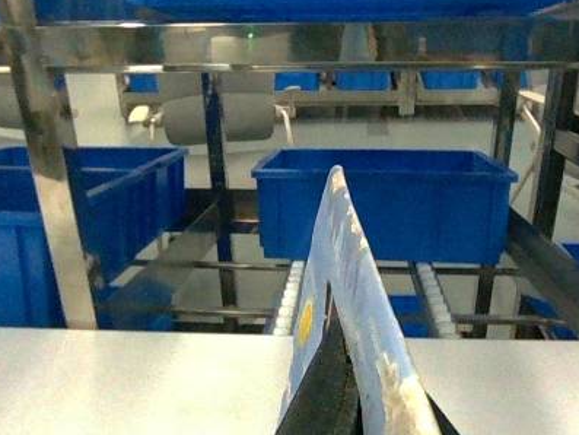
greater camera distance (point <423, 210>, the table at <41, 425>) - Point <423, 210>
greater camera distance (point <149, 356>, point <172, 289>) - Point <172, 289>
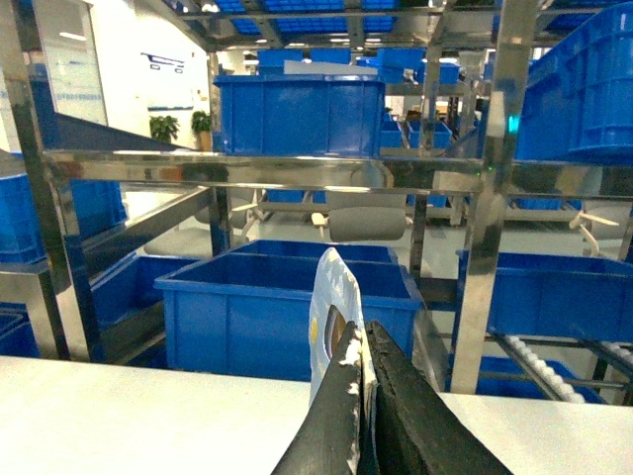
greater camera distance (the white table at <120, 417>, point <120, 348>) - Point <120, 348>
greater camera distance (point <81, 444>, point <444, 15>) - Point <444, 15>
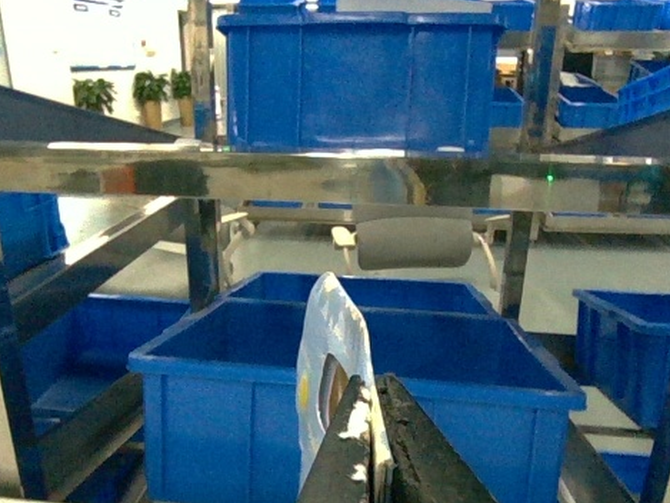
greater camera distance (point <229, 323>, point <356, 495>) - Point <229, 323>
greater camera distance (point <497, 469>, point <570, 355>) - Point <570, 355>
